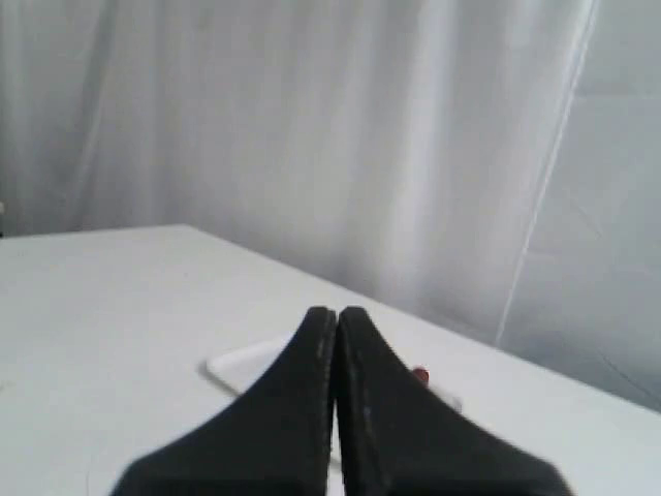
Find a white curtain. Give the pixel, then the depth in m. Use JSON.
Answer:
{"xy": [309, 133], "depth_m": 0.990}

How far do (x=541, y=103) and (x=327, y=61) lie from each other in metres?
0.389

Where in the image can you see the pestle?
[420, 377]

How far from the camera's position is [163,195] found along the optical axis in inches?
50.42

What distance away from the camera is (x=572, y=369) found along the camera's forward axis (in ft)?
2.582

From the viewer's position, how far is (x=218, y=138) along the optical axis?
1.144 meters

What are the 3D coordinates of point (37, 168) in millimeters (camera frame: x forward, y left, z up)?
(1610, 913, 181)

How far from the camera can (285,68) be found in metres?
1.007

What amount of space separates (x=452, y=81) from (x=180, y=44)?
677mm

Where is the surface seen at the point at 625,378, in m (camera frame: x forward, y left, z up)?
(0.745, -0.429, -0.221)

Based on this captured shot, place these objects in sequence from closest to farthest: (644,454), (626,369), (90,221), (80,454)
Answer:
1. (80,454)
2. (644,454)
3. (626,369)
4. (90,221)

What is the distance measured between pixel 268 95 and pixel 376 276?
0.430 metres

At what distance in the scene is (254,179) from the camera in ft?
3.585

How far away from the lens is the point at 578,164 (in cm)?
74.6

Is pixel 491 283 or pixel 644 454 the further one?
pixel 491 283

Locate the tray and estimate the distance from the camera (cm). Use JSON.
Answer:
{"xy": [248, 363], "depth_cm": 62.3}

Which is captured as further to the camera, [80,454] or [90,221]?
[90,221]

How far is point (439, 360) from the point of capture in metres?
0.702

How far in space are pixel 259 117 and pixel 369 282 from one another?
1.357 ft

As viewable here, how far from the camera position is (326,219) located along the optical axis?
0.992 metres
